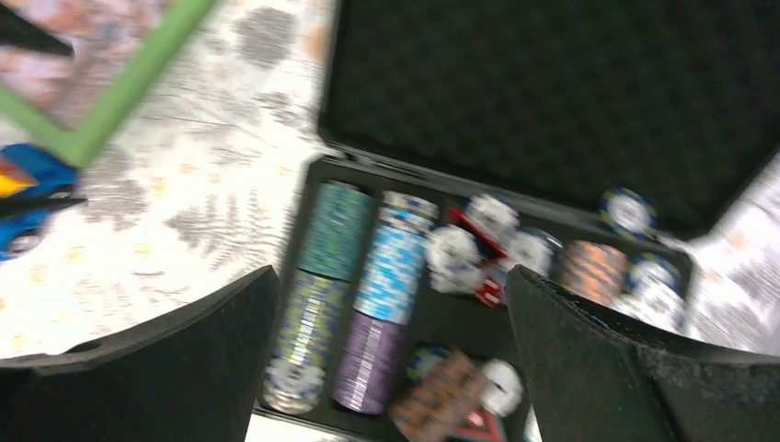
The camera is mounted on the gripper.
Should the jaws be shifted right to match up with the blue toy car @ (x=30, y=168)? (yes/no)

No.

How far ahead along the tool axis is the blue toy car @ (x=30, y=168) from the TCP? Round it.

7in.

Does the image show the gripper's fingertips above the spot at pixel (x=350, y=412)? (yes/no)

Yes.

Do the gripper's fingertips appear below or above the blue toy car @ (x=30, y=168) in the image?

Below.

